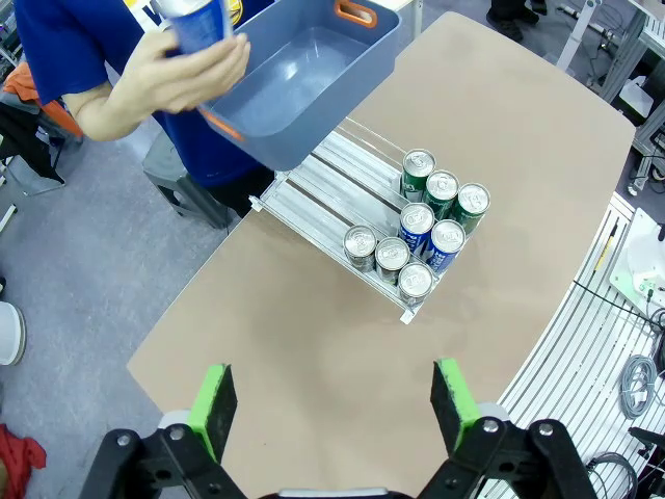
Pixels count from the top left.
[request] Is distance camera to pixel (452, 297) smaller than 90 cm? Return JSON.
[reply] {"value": true}
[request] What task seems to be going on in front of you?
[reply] Loading or unloading drink cans
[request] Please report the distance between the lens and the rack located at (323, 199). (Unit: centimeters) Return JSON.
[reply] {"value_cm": 72.1}
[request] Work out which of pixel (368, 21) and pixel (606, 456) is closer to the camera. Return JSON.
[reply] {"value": "pixel (368, 21)"}
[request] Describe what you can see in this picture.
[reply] A person in a blue shirt holds a can and a blue-grey bin with orange handles beside a tan table, where green, blue and silver cans stand in rows on a slatted rack, with two green-tipped black gripper arms at the bottom of the view.
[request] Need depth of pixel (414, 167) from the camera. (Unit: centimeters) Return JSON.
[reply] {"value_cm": 57.1}
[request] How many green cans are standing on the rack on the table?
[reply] Three green cans
